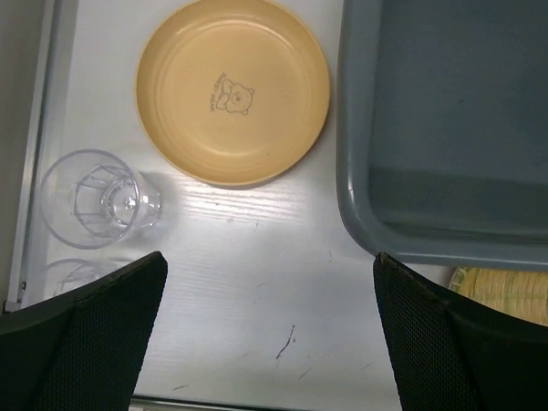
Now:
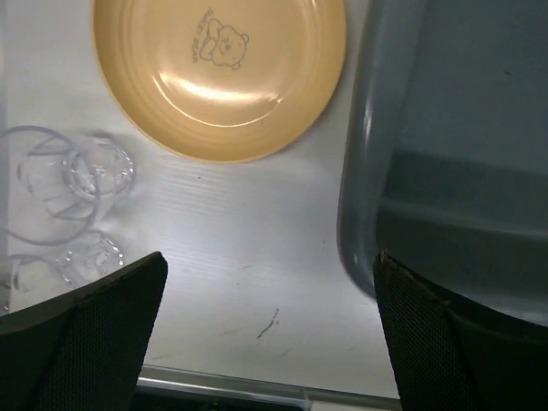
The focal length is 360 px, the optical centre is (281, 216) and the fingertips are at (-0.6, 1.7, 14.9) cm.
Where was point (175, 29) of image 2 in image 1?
[197, 88]
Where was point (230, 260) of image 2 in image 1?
[246, 278]
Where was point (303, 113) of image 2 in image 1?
[301, 141]
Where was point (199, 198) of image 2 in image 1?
[217, 222]
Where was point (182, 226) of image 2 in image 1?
[202, 249]
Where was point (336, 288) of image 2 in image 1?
[348, 300]
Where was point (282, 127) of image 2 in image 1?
[285, 154]
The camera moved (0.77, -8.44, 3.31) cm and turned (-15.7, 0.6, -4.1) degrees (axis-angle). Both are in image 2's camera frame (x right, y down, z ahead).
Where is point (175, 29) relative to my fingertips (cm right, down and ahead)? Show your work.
Match in image 1: (197, 88)
Lens distortion: small
Without the rotation = (197, 88) rotated by (15.7, -0.6, 4.1) degrees = (194, -46)
Disparity in y = -46 - 29 = -75 px
Pixels from centre = -46 - 216 = -262 px
Depth = (focal length · move down - pixels from centre · move ahead) / disparity = (360 · (-8.44) - (-262) · 3.31) / (-75) = (-3038.4 - (-867.22)) / (-75) = -2171.18 / (-75) = 28.9 cm
Right of the camera ≈ -8.6 cm
Down from the camera ≈ -15.2 cm
Offset = (right, down, depth) - fingertips = (-8.6, -15.2, 28.9) - (-0.6, 1.7, 14.9) = (-8.0, -16.9, 14.0) cm
Is that point where the fingertips would close? no
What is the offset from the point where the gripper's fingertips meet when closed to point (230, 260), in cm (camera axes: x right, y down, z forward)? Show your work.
Match in image 1: (246, 278)
Lens distortion: small
Without the rotation = (246, 278) rotated by (15.7, -0.6, 4.1) degrees = (242, 176)
Disparity in y = 176 - 260 = -84 px
Pixels from centre = 176 - 216 = -40 px
Depth = (focal length · move down - pixels from centre · move ahead) / disparity = (360 · (-8.44) - (-40) · 3.31) / (-84) = (-3038.4 - (-132.4)) / (-84) = -2906 / (-84) = 34.6 cm
Right of the camera = (x - centre x) · depth / focal length = (230 - 281) · 34.6 / 360 = -4.9 cm
Down from the camera = (y - centre y) · depth / focal length = (260 - 216) · 34.6 / 360 = 4.2 cm
Offset = (right, down, depth) - fingertips = (-4.9, 4.2, 34.6) - (-0.6, 1.7, 14.9) = (-4.3, 2.5, 19.7) cm
Is that point where the fingertips would close? no
